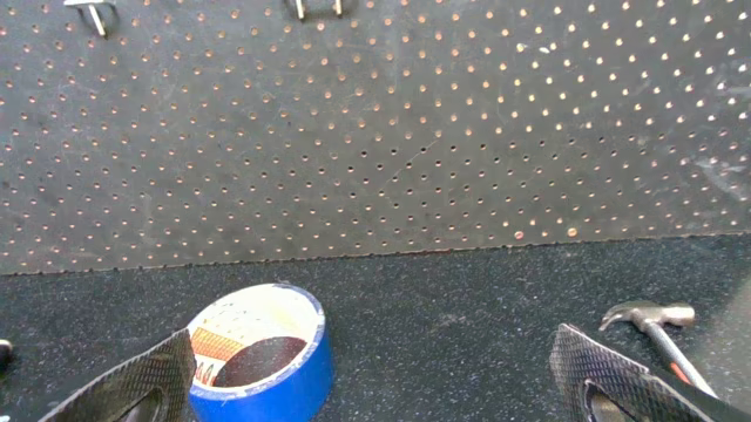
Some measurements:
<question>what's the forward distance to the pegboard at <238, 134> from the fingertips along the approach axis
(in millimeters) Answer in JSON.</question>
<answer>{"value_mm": 246}</answer>
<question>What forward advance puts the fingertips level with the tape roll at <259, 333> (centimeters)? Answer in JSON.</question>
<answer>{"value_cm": 13.3}</answer>
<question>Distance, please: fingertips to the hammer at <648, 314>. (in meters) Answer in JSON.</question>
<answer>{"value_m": 0.258}</answer>
